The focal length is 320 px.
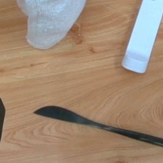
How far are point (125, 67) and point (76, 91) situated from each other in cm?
6.6

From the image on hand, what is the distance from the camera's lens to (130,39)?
38.3 centimetres

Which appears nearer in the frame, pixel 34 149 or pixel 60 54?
pixel 34 149

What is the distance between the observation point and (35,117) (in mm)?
386

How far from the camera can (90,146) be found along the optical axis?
37.5 cm

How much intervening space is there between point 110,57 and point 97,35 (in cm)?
3.4

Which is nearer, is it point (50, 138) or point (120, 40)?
point (50, 138)

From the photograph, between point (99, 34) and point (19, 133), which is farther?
point (99, 34)

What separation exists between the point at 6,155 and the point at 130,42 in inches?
7.61

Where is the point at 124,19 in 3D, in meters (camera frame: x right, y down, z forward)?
(0.056, -0.080, 0.414)

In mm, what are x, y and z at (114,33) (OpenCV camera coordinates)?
(42, -61, 409)

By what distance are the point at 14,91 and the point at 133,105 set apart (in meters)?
0.143

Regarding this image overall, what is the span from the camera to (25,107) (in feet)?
1.277

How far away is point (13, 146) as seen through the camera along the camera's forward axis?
37.8 centimetres

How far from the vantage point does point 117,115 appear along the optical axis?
38.4 centimetres

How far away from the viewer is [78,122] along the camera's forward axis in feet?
1.255

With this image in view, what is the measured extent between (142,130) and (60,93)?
107 mm

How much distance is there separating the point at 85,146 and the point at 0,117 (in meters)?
0.239

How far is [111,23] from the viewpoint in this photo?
41.3 cm

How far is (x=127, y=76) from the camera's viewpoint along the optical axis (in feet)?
1.295

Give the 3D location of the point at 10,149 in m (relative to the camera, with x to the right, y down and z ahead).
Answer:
(-0.081, 0.078, 0.377)
